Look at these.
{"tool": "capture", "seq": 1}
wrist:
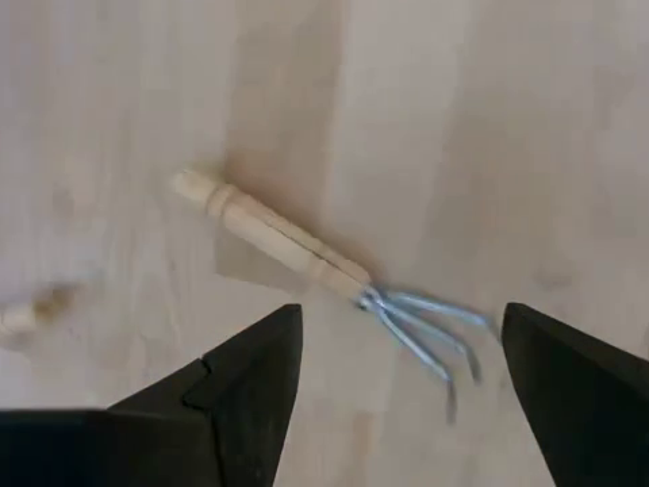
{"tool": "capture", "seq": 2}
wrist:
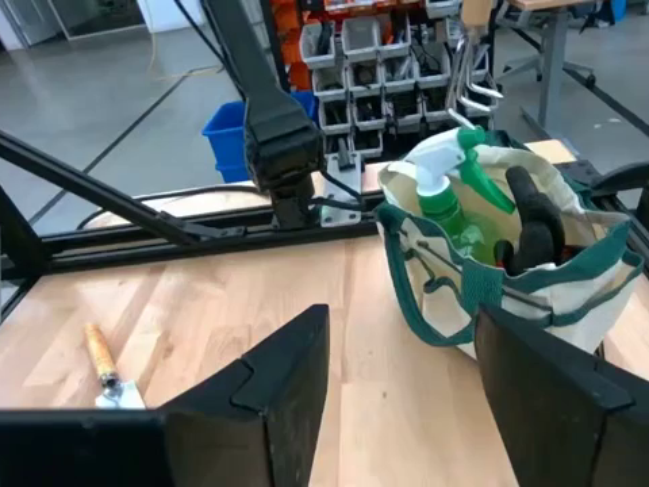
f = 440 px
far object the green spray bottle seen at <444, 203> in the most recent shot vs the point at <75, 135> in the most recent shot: the point at <75, 135> in the most recent shot
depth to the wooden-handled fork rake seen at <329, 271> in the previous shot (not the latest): 0.194 m
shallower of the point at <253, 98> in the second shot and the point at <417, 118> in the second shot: the point at <253, 98> in the second shot
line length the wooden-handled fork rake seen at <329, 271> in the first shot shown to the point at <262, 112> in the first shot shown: 0.075 m
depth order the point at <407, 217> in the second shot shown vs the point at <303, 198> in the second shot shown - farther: the point at <303, 198> in the second shot shown
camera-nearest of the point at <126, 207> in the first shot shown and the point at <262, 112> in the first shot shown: the point at <262, 112> in the first shot shown
